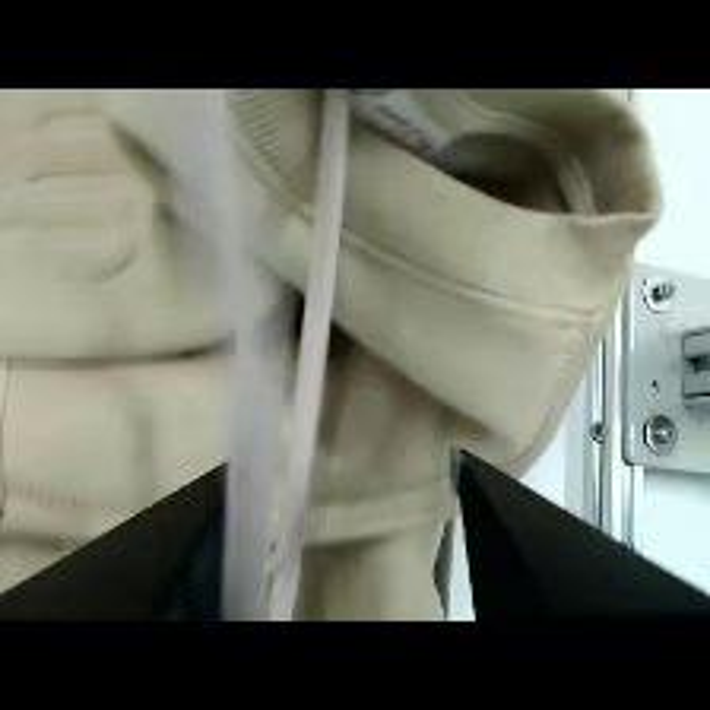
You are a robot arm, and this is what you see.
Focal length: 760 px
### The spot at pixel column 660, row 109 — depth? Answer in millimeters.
412 mm

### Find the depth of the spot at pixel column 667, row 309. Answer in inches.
14.6 in

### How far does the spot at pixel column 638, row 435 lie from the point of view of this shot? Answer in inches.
14.0 in

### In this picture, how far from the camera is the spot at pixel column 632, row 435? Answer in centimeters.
35.6 cm

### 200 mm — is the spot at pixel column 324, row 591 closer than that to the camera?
no

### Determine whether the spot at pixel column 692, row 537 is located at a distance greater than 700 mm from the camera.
no

